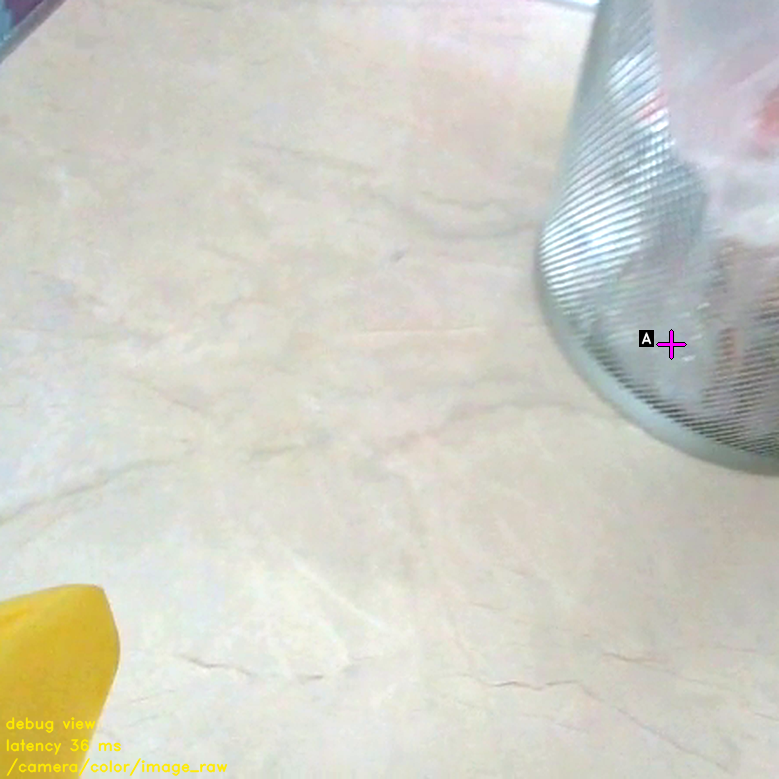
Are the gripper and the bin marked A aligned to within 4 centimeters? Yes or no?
no

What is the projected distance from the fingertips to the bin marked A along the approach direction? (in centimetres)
17.9 centimeters in the pointing direction.

